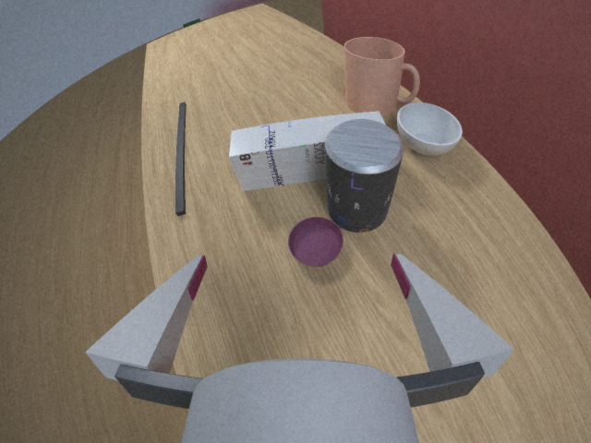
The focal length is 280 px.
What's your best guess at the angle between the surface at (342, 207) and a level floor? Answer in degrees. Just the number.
90
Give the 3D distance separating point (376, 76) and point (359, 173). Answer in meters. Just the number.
0.22
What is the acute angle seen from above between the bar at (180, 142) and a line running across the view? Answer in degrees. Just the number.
75
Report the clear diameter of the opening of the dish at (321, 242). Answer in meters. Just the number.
0.06
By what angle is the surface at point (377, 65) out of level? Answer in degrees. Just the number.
89
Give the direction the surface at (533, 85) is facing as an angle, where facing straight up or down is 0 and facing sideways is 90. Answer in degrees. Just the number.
90
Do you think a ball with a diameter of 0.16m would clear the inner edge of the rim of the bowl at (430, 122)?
No
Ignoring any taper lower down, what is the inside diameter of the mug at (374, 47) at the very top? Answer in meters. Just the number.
0.09
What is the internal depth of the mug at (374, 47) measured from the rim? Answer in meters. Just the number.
0.10
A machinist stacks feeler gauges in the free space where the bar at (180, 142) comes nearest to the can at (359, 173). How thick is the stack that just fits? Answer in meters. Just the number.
0.19
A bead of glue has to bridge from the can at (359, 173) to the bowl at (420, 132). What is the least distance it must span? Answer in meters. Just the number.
0.08
